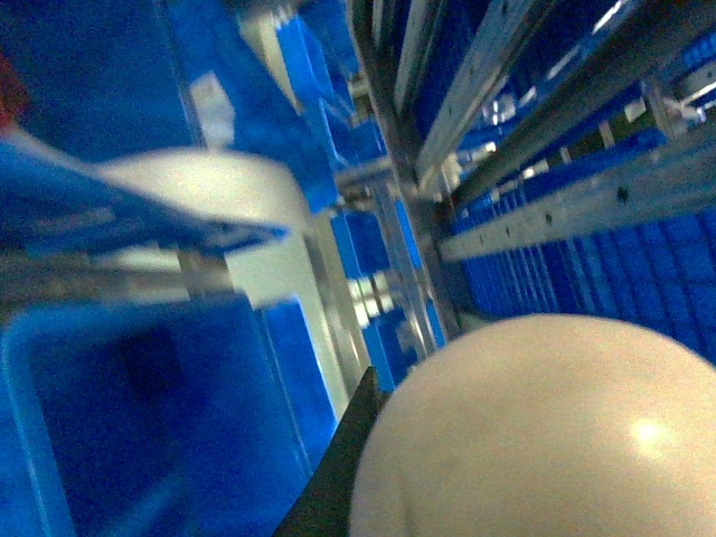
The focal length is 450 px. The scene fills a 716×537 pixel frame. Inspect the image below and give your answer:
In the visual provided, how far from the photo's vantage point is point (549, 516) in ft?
0.21

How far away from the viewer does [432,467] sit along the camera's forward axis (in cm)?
7.4

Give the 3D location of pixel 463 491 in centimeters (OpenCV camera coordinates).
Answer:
(1.5, 3.3, 6.9)

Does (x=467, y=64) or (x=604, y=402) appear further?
(x=467, y=64)

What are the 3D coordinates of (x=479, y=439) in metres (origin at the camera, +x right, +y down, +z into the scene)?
(0.018, 0.027, 0.073)

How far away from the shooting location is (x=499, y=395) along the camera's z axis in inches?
3.03

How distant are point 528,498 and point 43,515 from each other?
22.1 centimetres

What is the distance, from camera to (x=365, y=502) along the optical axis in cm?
7.6

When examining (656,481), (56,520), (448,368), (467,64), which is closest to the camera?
(656,481)

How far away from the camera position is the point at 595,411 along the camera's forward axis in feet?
0.23

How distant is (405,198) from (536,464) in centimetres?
87.6

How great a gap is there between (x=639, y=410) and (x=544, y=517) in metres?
0.02

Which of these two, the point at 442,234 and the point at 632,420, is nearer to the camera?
the point at 632,420

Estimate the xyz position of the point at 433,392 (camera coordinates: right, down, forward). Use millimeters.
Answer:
(12, 22, 84)

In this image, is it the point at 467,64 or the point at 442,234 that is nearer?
the point at 467,64

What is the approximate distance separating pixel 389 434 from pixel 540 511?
0.095 feet

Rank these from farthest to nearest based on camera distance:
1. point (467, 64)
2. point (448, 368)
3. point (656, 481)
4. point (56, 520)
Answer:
point (467, 64) → point (56, 520) → point (448, 368) → point (656, 481)

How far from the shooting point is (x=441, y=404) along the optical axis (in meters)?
0.08

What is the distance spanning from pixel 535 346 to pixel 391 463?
1.32 inches

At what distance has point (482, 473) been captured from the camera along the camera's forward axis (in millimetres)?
69

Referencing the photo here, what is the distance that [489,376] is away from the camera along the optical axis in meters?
0.08

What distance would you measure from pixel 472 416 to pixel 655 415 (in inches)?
1.10

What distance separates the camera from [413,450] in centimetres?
7.7
